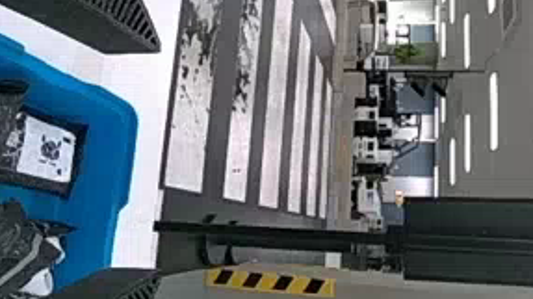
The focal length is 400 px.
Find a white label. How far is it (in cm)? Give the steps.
Position in the image: (49, 142)
Opposite edges: (43, 177), (52, 128)
Size in pixels = sqrt((52 - 43)**2 + (177 - 128)**2) = 50 px
Real size ~ 5.1 cm
Distance = focal length * real size / size in pixels = 400 * 5.1 / 50 = 40.8 cm
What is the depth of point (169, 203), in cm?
208.0
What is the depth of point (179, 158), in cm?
214.8
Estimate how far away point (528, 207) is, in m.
1.58
